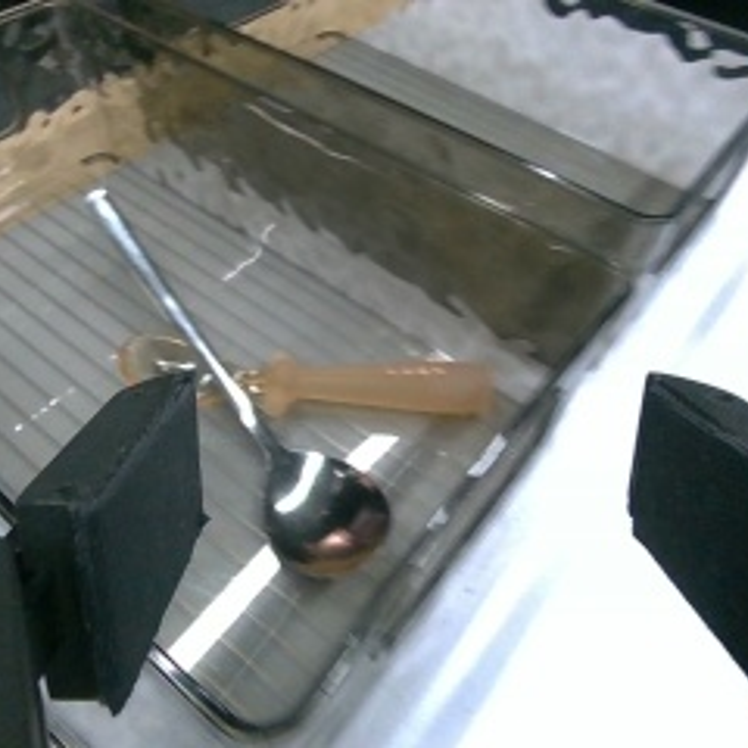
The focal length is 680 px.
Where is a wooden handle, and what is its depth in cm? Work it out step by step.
Position in the image: (444, 388)
Endpoints: (260, 386), (490, 383)
Apparent size = sqrt((490 - 260)^2 + (386 - 383)^2) = 230 px
Actual size: about 8.2 cm
Depth = focal length * actual size / apparent size = 680 * 8.2 / 230 = 24.2 cm
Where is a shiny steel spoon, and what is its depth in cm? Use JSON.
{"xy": [328, 509], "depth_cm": 20.0}
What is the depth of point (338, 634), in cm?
19.6
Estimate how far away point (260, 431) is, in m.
0.23
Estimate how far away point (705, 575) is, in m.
0.08
